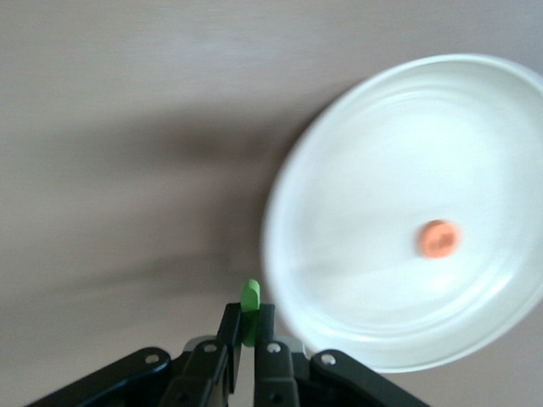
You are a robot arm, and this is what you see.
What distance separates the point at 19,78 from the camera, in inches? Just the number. 6.3
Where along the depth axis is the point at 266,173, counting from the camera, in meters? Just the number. 0.192
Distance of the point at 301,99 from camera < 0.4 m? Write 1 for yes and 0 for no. 1
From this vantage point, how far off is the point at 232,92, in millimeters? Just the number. 176
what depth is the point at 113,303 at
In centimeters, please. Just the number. 20.5
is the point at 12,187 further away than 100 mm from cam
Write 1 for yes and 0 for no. 1
